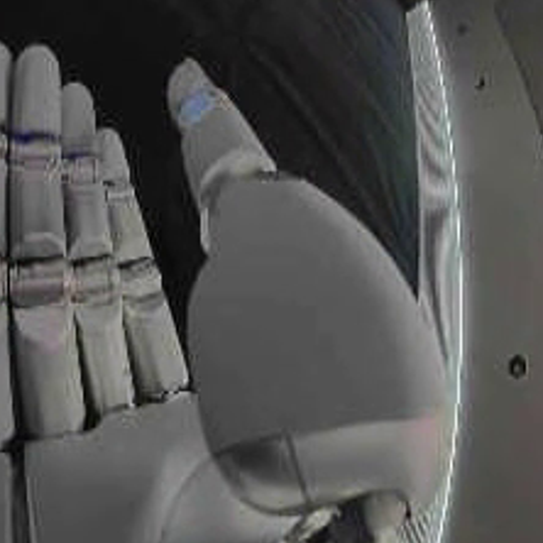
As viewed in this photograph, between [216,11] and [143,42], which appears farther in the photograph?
[216,11]

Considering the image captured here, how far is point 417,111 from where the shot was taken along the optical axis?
1998mm

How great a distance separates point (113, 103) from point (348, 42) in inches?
49.31

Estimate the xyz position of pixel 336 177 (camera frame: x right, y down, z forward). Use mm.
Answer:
(223, -246, 1090)

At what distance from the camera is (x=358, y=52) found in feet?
4.80

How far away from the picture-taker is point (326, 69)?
118.2 centimetres

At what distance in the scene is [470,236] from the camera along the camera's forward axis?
4.894 ft

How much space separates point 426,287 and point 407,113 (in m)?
0.89

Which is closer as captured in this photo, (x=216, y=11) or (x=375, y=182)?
(x=216, y=11)

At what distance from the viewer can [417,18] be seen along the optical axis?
8.135 feet

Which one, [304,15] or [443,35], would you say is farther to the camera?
[443,35]

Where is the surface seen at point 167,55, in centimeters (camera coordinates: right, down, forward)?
(-22.4, -39.4, 65.0)

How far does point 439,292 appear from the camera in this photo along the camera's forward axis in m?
1.42

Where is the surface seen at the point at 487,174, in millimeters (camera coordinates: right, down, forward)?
(1156, -352, 1547)

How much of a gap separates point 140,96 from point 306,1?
96.5 centimetres

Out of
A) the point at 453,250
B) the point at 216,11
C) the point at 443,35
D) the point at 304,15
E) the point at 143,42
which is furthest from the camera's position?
the point at 443,35

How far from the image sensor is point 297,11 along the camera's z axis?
1118 mm

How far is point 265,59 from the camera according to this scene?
91.5 cm

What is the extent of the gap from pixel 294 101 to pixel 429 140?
1.24 meters

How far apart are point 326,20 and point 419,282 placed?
1010 millimetres

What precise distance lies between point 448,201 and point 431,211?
107mm

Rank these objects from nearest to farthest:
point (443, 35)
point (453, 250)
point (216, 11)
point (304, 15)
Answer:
1. point (216, 11)
2. point (304, 15)
3. point (453, 250)
4. point (443, 35)

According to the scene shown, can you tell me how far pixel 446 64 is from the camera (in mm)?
2055
